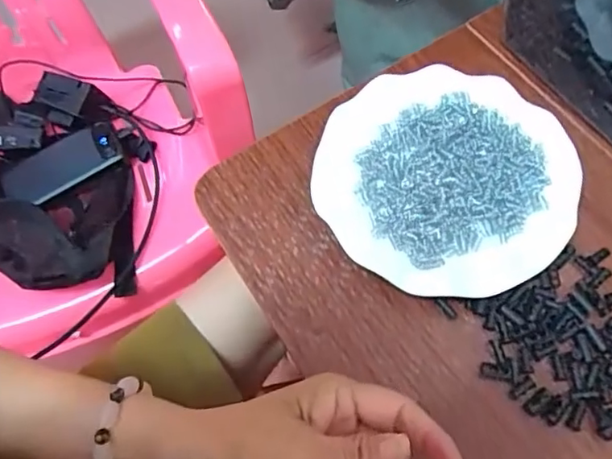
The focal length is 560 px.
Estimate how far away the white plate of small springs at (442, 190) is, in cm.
41.5
